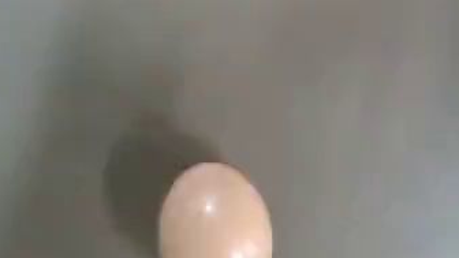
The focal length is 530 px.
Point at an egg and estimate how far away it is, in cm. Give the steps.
Location: (216, 230)
Edge pixels: (159, 239), (272, 239)
Apparent size = 272 − 159 = 113 px
Real size ≈ 3.8 cm
Distance from the camera = focal length × real size / apparent size = 530 × 3.8 / 113 = 17.8 cm
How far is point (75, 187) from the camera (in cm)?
20.0
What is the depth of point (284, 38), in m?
0.212
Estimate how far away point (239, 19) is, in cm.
20.8
